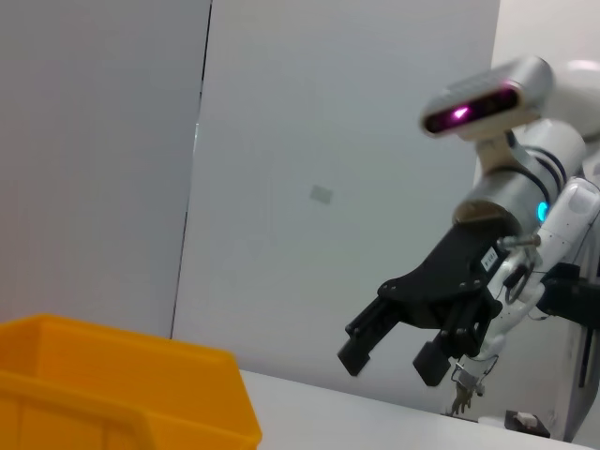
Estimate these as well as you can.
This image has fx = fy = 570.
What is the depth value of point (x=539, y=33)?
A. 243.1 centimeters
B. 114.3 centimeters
A
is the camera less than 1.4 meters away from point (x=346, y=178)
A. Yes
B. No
A
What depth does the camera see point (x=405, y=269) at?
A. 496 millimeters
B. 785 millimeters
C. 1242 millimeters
B
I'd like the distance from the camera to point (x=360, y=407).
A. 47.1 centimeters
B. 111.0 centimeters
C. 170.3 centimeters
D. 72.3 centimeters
D
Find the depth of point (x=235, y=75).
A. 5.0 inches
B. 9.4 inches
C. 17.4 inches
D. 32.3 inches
D
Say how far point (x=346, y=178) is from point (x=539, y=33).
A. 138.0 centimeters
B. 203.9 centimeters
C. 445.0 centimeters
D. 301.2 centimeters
B
